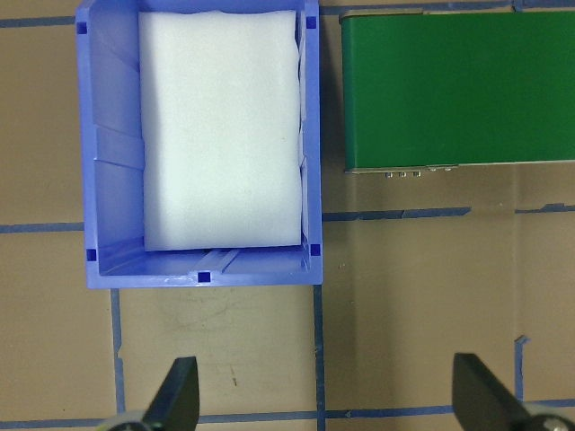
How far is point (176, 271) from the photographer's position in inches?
15.73

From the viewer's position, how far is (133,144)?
449 millimetres

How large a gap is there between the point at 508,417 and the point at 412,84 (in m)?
0.381

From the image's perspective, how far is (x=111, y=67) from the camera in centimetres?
41.4

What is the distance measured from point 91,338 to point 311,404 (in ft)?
1.003

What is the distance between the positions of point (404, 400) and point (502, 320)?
6.54 inches

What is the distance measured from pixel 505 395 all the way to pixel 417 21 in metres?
0.401

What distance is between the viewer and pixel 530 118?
43.1 centimetres

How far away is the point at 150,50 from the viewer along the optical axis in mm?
467

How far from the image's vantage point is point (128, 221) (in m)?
0.443

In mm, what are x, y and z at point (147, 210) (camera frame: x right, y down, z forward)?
(-164, -6, 476)

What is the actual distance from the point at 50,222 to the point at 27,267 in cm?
6.8

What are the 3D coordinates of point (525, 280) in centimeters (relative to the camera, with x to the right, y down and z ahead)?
(30.3, 8.4, 53.8)

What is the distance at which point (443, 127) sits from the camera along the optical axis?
1.422ft

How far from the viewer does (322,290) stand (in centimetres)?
54.2

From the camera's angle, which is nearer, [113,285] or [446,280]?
[113,285]

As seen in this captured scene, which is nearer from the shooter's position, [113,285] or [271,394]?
[113,285]

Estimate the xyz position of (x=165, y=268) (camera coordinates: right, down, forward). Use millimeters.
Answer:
(-126, 52, 416)

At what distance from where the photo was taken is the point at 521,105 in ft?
1.412

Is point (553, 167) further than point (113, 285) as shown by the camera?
Yes

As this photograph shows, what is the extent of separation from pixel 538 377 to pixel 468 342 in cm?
10.6
